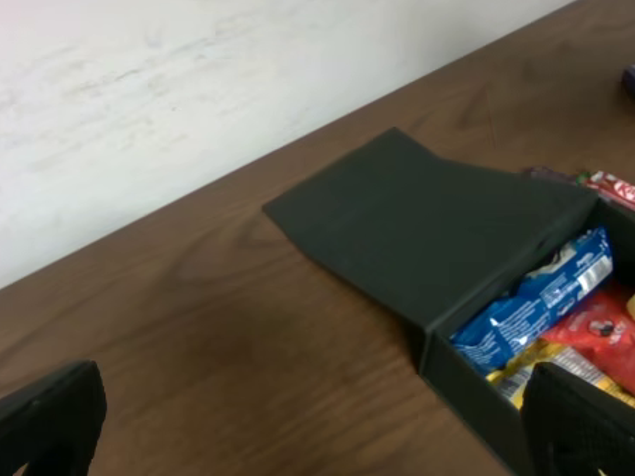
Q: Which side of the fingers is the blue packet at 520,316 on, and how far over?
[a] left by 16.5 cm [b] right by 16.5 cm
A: [b] right by 16.5 cm
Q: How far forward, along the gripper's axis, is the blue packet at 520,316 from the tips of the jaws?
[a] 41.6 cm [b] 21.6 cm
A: [b] 21.6 cm
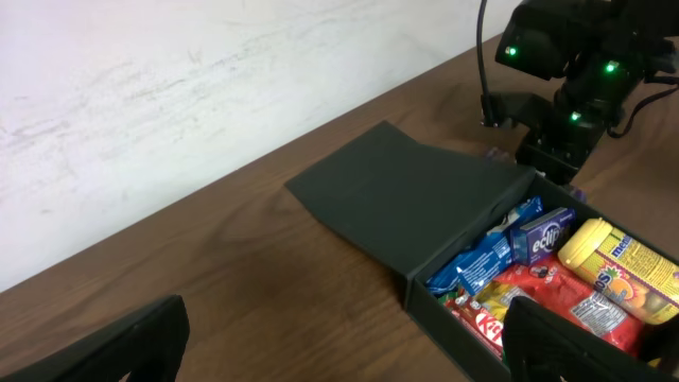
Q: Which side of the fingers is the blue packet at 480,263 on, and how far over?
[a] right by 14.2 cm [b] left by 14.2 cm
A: [a] right by 14.2 cm
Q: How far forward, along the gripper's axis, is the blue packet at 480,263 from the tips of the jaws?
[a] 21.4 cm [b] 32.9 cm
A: [a] 21.4 cm
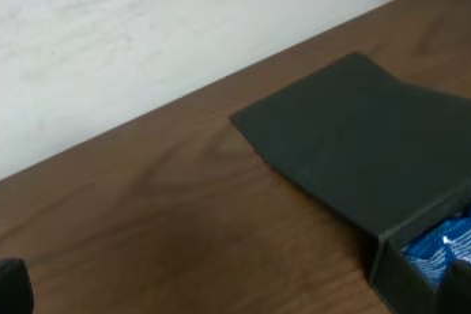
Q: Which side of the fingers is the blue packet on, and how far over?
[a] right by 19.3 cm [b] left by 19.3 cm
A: [a] right by 19.3 cm
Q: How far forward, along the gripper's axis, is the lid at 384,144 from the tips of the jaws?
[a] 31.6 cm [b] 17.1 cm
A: [a] 31.6 cm
